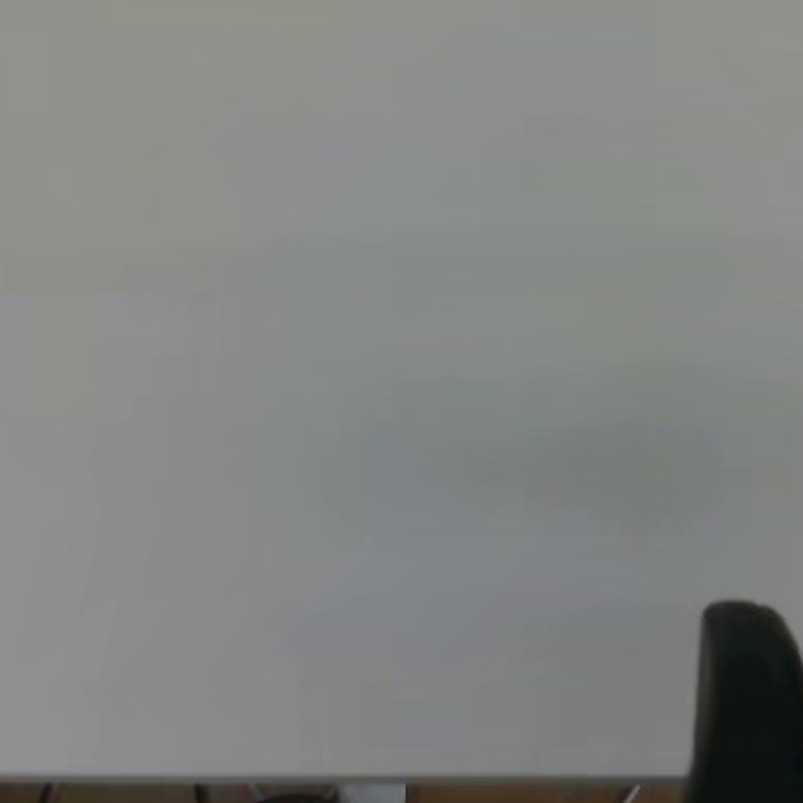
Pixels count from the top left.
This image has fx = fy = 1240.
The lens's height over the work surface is 457 mm.
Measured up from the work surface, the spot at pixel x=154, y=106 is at 0 mm.
